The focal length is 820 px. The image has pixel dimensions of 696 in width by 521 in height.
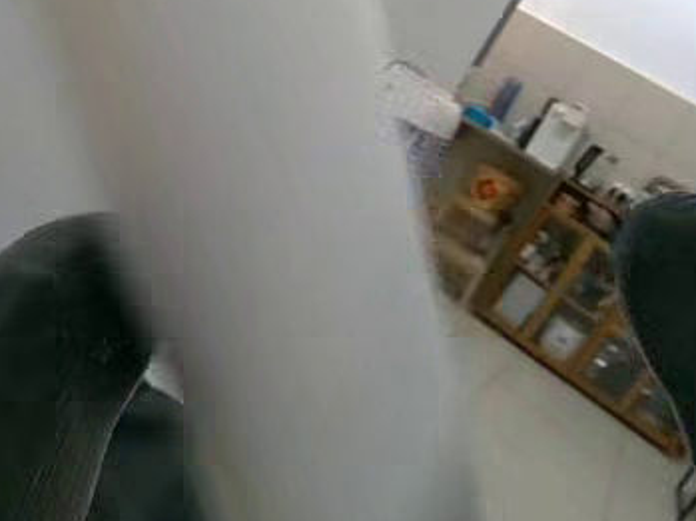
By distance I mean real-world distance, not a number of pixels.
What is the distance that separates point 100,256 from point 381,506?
35 millimetres

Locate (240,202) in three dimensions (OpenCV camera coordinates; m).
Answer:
(-0.009, -0.005, 0.067)

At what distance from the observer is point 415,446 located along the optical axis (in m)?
0.077

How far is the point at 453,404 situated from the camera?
8.1 centimetres

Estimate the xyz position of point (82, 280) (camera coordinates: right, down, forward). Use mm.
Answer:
(-24, 2, 74)

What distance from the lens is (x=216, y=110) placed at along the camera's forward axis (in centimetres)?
6.5

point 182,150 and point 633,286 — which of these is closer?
point 182,150

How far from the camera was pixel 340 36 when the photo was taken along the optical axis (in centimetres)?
6.6

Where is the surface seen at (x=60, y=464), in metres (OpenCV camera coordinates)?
(-0.024, 0.017, 0.069)

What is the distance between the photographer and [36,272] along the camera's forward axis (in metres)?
0.072

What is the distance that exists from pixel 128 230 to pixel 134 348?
0.013 metres

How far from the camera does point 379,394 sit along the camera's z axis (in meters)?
0.074

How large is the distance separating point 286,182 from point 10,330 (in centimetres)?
2.6

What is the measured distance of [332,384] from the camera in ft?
0.238

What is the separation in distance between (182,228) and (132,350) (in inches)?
0.68

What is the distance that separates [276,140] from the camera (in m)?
0.066

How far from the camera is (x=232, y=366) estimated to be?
0.073m
